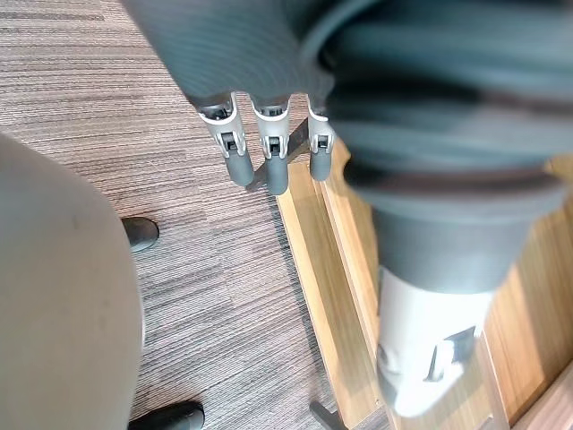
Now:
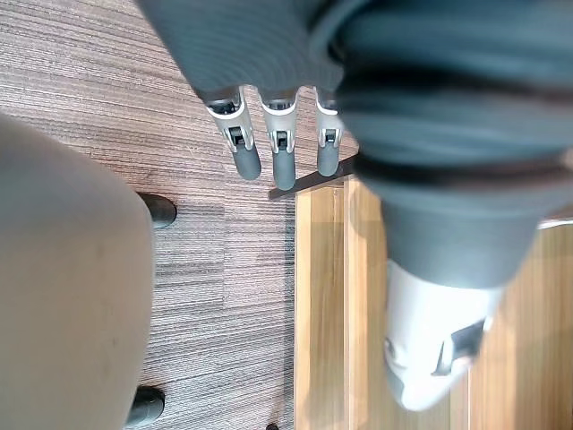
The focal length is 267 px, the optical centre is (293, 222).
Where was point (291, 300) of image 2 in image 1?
[297, 282]
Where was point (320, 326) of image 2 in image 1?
[331, 297]
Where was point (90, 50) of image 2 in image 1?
[21, 92]
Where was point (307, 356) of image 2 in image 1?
[327, 329]
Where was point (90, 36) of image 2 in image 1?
[17, 78]
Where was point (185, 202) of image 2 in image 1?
[164, 217]
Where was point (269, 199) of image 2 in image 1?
[248, 191]
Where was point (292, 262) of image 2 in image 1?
[288, 246]
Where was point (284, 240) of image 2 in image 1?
[274, 227]
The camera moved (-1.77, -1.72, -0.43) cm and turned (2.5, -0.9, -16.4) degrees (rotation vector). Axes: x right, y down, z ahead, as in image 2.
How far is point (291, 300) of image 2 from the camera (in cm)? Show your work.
Match in image 1: (297, 282)
Lens distortion: small
Without the rotation = (297, 282) rotated by (-2.5, 0.9, 16.4) degrees = (282, 293)
Parallax in x = 282 − 291 = -9 px, too small to triangulate
Depth ≈ 62.1 cm
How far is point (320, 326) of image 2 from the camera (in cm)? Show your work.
Match in image 1: (331, 297)
Lens distortion: small
Without the rotation = (331, 297) rotated by (-2.5, 0.9, 16.4) degrees = (311, 318)
Parallax in x = 311 − 320 = -9 px, too small to triangulate
Depth ≈ 53.5 cm
